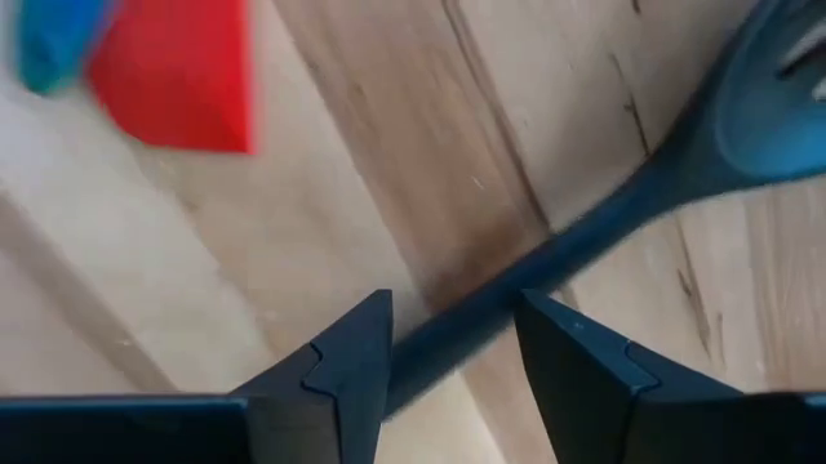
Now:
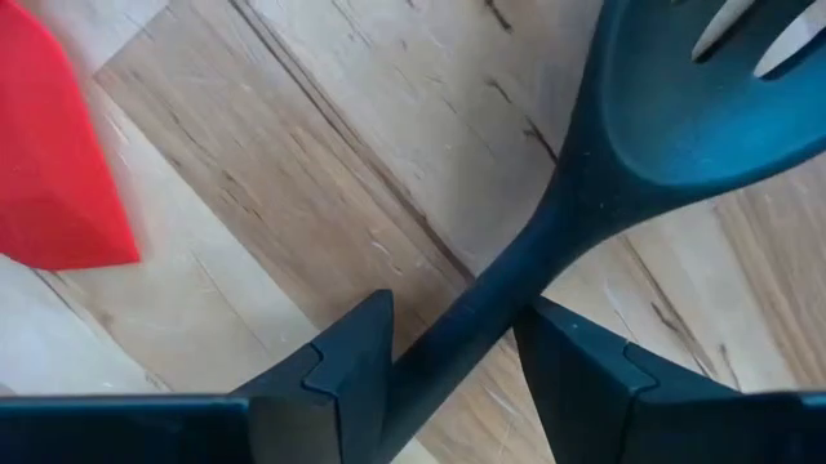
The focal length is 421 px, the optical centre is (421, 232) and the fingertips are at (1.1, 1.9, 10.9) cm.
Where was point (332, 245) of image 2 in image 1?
[436, 173]
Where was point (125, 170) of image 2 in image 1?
[261, 65]
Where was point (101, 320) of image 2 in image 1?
[186, 205]
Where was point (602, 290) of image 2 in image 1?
[643, 250]
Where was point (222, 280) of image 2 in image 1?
[324, 188]
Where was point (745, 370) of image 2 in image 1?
[730, 338]
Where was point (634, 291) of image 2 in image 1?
[668, 256]
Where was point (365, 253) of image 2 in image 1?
[463, 185]
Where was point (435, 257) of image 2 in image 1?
[520, 200]
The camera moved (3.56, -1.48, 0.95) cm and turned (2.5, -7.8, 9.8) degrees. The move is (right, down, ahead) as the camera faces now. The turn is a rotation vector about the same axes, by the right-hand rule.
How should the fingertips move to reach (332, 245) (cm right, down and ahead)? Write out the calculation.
Same point in image 1: (436, 173)
Lens distortion: small
With the camera's turn undone = (436, 173) rotated by (-2.5, 7.8, -9.8) degrees = (485, 184)
Parallax in x = 485 − 332 = 153 px
Pixels from centre = 485 − 421 = 64 px
Depth = (focal length × move right − pixels from centre × move ahead) ÷ parallax = (421 × 3.56 − 64 × 0.95) ÷ 153 = (1498.76 − 60.8) ÷ 153 = 1437.96 ÷ 153 = 9.4 cm
Right of the camera = (x − centre x) × depth ÷ focal length = (332 − 421) × 9.4 ÷ 421 = -2.0 cm
Down from the camera = (y − centre y) × depth ÷ focal length = (245 − 232) × 9.4 ÷ 421 = 0.3 cm
From the fingertips = (right, down, depth) − fingertips = (-2.0, 0.3, 9.4) − (1.1, 1.9, 10.9) = (-3.1, -1.6, -1.5) cm
Between the fingers? no
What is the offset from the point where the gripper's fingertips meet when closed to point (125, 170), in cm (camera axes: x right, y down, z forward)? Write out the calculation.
Same point in image 1: (261, 65)
Lens distortion: small
With the camera's turn undone = (261, 65) rotated by (-2.5, 7.8, -9.8) degrees = (303, 116)
Parallax in x = 303 − 125 = 178 px
Pixels from centre = 303 − 421 = -118 px
Depth = (focal length × move right − pixels from centre × move ahead) ÷ parallax = (421 × 3.56 − (-118) × 0.95) ÷ 178 = (1498.76 − (-112.1)) ÷ 178 = 1610.86 ÷ 178 = 9.0 cm
Right of the camera = (x − centre x) × depth ÷ focal length = (125 − 421) × 9.0 ÷ 421 = -6.3 cm
Down from the camera = (y − centre y) × depth ÷ focal length = (170 − 232) × 9.0 ÷ 421 = -1.3 cm
From the fingertips = (right, down, depth) − fingertips = (-6.3, -1.3, 9.0) − (1.1, 1.9, 10.9) = (-7.4, -3.2, -1.9) cm
Between the fingers? no
